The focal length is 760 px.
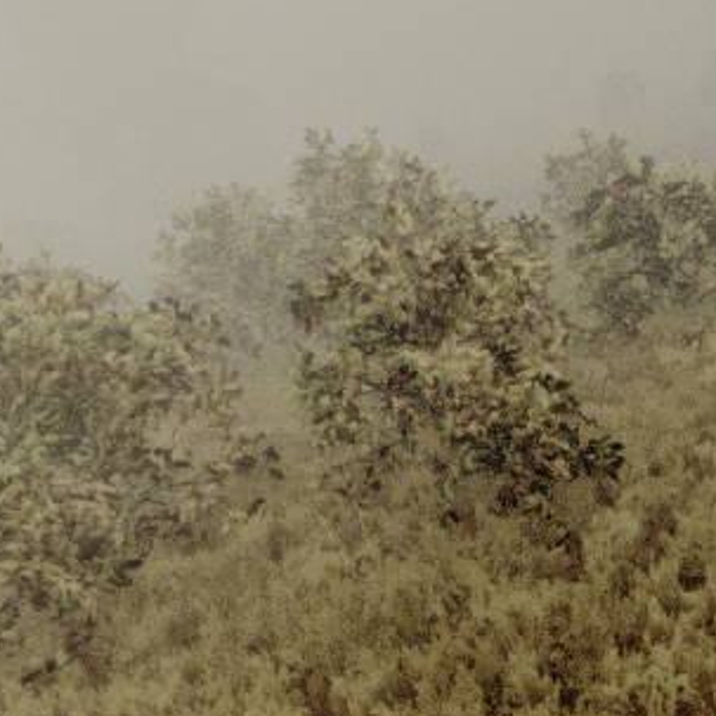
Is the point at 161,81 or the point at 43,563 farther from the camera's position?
the point at 161,81

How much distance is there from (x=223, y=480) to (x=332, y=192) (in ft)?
16.4

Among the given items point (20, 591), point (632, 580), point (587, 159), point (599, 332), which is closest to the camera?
point (632, 580)

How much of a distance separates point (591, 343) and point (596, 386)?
1282mm

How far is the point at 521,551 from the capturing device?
6.70 metres

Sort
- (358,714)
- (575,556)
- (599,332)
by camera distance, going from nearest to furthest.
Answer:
(358,714) → (575,556) → (599,332)

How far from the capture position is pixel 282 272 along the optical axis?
13430 mm

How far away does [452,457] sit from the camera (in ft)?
20.1

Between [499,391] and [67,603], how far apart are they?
4230 millimetres

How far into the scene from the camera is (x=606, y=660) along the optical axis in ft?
14.7

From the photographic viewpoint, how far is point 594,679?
5.03 meters

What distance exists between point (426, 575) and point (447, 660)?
48.7 inches

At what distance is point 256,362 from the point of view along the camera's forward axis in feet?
49.0

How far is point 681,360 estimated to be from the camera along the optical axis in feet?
27.8

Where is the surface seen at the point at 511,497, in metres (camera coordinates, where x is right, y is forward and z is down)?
(1.34, 6.33, 1.20)

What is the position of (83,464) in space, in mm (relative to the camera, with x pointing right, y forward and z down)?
(-2823, 8561, 1144)

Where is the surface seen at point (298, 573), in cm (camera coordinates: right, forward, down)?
(-49, 701, 197)

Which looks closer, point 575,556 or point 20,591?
point 575,556

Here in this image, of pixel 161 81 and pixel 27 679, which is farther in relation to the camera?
pixel 161 81

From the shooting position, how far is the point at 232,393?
956cm

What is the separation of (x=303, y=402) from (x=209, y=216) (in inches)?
307

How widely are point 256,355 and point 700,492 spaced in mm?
8789

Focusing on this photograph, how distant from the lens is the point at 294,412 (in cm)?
690
